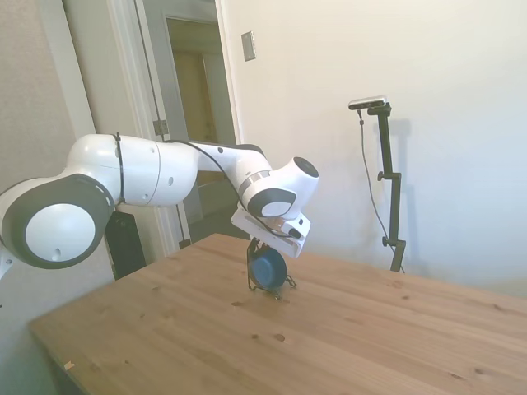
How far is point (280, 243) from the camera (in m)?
0.826
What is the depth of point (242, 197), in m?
0.681
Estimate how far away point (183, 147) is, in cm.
55.1
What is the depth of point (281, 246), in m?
0.831
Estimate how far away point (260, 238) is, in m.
0.841
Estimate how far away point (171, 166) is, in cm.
49.9
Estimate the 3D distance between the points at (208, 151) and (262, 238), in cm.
29.5
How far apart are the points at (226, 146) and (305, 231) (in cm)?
27.6
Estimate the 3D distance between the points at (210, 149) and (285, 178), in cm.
16.4
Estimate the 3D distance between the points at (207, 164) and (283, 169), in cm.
16.0
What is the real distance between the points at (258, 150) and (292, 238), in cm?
22.8
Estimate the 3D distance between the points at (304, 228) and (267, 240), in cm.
10.7
